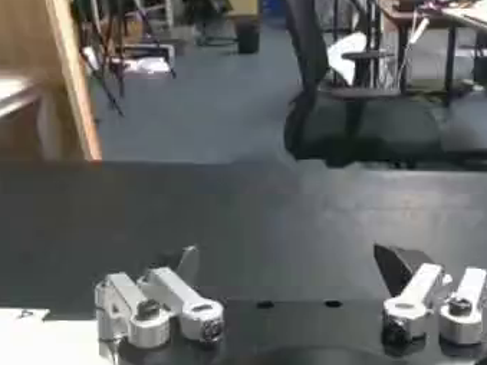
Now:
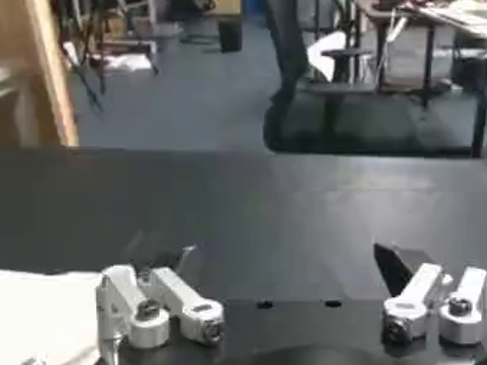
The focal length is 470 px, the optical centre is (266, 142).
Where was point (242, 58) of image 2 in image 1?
[259, 59]
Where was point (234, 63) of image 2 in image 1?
[253, 65]
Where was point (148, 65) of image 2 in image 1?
[166, 68]
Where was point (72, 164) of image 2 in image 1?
[93, 176]
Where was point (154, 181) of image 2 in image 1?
[180, 198]
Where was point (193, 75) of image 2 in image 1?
[211, 78]
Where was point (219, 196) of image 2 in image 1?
[247, 214]
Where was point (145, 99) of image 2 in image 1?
[164, 103]
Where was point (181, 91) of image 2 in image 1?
[200, 94]
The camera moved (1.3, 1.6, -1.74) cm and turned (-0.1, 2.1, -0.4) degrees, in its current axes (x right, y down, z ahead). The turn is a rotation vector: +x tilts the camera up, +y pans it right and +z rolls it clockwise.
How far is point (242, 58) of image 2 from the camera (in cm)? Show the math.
Same point in image 1: (259, 59)
Lens distortion: small
Corrected for the turn = (259, 59) rotated by (0.1, -2.1, 0.4) degrees = (242, 58)
Shift in x = 242 - 242 = 0 px, too small to triangulate
Depth: about 513.0 cm
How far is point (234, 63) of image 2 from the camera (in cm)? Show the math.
Same point in image 1: (253, 65)
Lens distortion: small
Corrected for the turn = (253, 65) rotated by (0.1, -2.1, 0.4) degrees = (236, 64)
Shift in x = 236 - 234 = 2 px, too small to triangulate
Depth: about 484.4 cm
